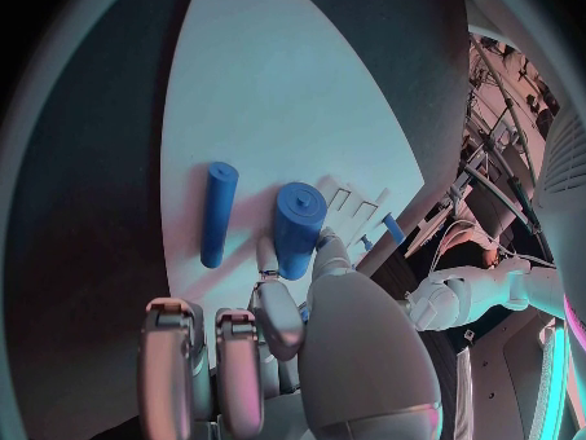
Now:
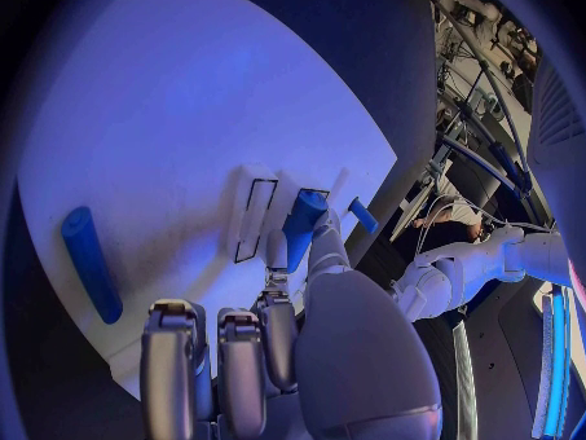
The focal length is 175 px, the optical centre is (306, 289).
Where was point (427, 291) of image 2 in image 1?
[438, 305]
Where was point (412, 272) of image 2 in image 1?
[425, 286]
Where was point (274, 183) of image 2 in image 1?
[349, 192]
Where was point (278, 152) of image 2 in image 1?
[351, 169]
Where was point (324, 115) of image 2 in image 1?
[383, 148]
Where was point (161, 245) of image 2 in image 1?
[261, 217]
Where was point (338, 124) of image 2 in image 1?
[390, 155]
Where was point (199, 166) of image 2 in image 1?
[306, 167]
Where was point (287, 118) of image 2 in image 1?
[363, 147]
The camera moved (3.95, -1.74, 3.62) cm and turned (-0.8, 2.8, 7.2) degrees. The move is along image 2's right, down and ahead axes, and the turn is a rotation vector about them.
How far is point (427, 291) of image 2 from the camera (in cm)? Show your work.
In image 1: (438, 305)
Lens distortion: too large to triangulate
Depth: about 29.0 cm
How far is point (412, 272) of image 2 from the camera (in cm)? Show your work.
In image 1: (425, 286)
Lens distortion: too large to triangulate
Depth: about 33.1 cm
